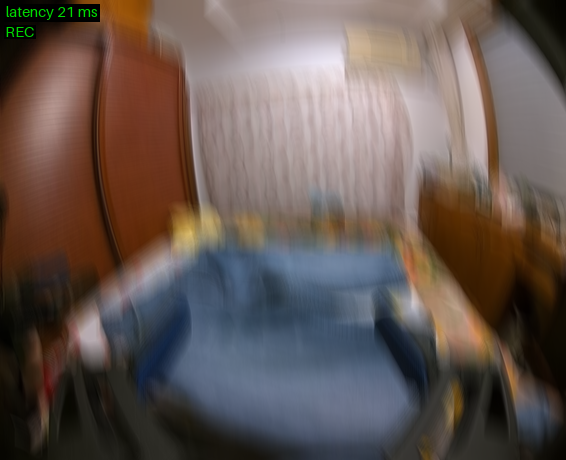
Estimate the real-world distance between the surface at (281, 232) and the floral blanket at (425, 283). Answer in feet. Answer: 2.8 ft
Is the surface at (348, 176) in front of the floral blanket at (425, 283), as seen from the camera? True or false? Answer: false
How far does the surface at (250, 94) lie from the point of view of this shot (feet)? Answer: 6.2 ft
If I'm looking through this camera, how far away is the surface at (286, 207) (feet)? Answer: 7.4 ft
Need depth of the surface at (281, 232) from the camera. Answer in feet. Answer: 4.3 ft
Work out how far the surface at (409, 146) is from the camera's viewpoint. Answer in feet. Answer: 5.6 ft
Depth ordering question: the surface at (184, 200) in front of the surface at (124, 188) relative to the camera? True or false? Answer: false
